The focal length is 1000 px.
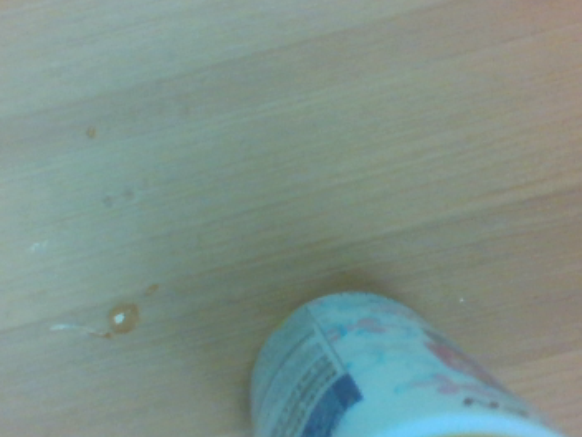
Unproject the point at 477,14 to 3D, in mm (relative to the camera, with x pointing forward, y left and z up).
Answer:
(266, -48, 53)

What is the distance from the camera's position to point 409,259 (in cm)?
26.7

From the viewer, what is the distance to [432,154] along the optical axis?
0.267 m

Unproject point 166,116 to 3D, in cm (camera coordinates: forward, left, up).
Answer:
(26.1, 3.3, 2.7)

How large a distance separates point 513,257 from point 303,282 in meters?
0.055

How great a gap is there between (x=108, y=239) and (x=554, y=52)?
126 millimetres

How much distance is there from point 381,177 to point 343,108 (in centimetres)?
2.1

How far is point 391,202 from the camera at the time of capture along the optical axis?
0.267m

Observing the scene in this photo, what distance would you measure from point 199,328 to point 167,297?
1.2cm

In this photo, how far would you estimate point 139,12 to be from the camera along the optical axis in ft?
0.850

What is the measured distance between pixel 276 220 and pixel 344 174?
22 mm

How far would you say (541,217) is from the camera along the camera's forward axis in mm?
270

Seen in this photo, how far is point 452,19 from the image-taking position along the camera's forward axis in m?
0.266

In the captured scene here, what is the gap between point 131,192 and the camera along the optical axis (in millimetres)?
261

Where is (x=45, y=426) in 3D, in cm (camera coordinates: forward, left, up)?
(26.2, 6.5, -5.5)

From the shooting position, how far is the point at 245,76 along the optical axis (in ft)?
0.860

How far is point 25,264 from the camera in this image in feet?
0.853
